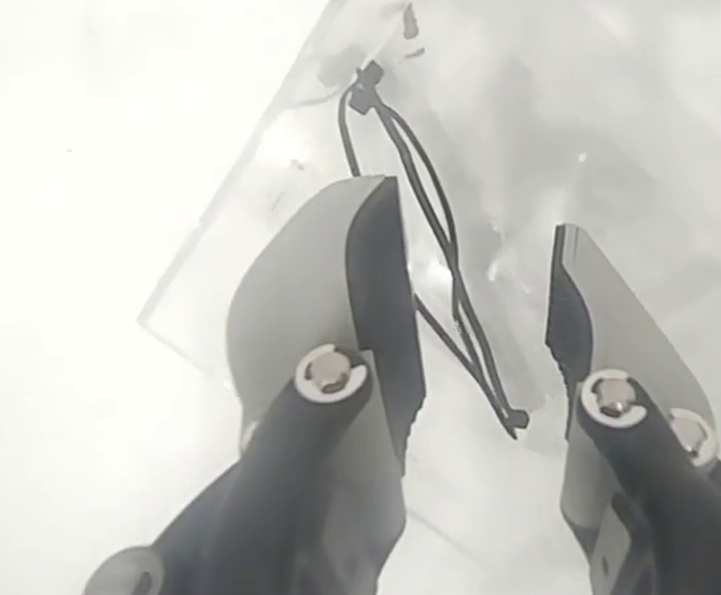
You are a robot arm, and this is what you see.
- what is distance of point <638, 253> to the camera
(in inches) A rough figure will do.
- Depth: 5 in.
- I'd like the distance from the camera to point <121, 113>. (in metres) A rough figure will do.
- Close to 0.16 m.
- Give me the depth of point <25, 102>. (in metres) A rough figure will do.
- About 0.17 m from the camera.
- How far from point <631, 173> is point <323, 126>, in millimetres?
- It's about 69 mm.
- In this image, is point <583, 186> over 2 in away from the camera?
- Yes
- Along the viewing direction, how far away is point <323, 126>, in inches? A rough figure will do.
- Somewhere near 6 in.
